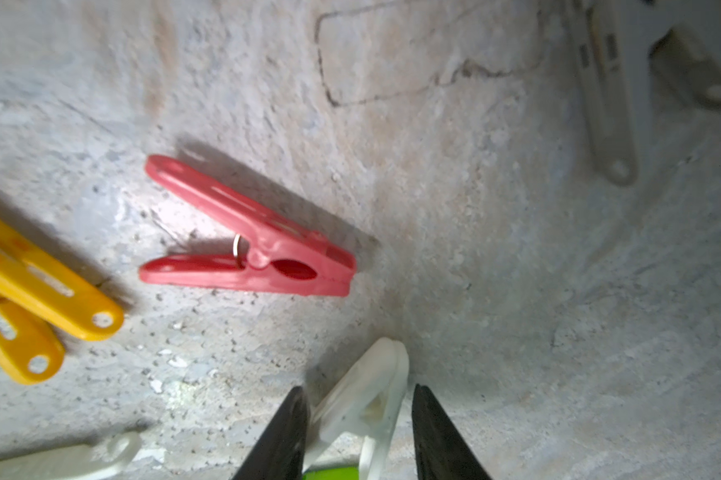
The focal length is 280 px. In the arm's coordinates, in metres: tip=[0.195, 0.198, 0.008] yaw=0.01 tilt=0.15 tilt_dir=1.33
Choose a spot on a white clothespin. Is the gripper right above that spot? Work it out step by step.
White clothespin: pixel (366, 402)
Where the gripper would land: (355, 403)
Error right in the image ≈ 0.003 m
Error up in the image ≈ 0.002 m
Image right, in the arm's axes = (cos(yaw), sin(yaw)) = (cos(0.01), sin(0.01)) = (1.000, 0.010)
Image up, in the arm's axes = (-sin(yaw), cos(yaw)) = (-0.010, 1.000)
Move = error right × image right + error up × image up = 0.003 × (1.000, 0.010) + 0.002 × (-0.010, 1.000) = (0.003, 0.002) m
New position = tip + move = (0.195, 0.198) + (0.003, 0.002) = (0.198, 0.200) m
Distance to move = √(0.003² + 0.002²) = 0.004 m
Lined up (within 0.02 m)? 0.004 < 0.02, so yes
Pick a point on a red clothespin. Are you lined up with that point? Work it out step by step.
Red clothespin: pixel (259, 251)
Where the gripper would land: (355, 403)
Error right in the image ≈ -0.024 m
Error up in the image ≈ 0.054 m
Image right, in the arm's axes = (cos(yaw), sin(yaw)) = (cos(0.01), sin(0.01)) = (1.000, 0.010)
Image up, in the arm's axes = (-sin(yaw), cos(yaw)) = (-0.010, 1.000)
Move = error right × image right + error up × image up = -0.024 × (1.000, 0.010) + 0.054 × (-0.010, 1.000) = (-0.025, 0.054) m
New position = tip + move = (0.195, 0.198) + (-0.025, 0.054) = (0.170, 0.252) m
Distance to move = √((-0.025)² + 0.054²) = 0.060 m
Lined up (within 0.02 m)? 0.060 ≥ 0.02, so no
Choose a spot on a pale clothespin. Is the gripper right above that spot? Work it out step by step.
Pale clothespin: pixel (607, 84)
Where the gripper would land: (355, 403)
Error right in the image ≈ 0.062 m
Error up in the image ≈ 0.091 m
Image right, in the arm's axes = (cos(yaw), sin(yaw)) = (cos(0.01), sin(0.01)) = (1.000, 0.010)
Image up, in the arm's axes = (-sin(yaw), cos(yaw)) = (-0.010, 1.000)
Move = error right × image right + error up × image up = 0.062 × (1.000, 0.010) + 0.091 × (-0.010, 1.000) = (0.061, 0.092) m
New position = tip + move = (0.195, 0.198) + (0.061, 0.092) = (0.256, 0.290) m
Distance to move = √(0.061² + 0.092²) = 0.110 m
Lined up (within 0.02 m)? 0.110 ≥ 0.02, so no
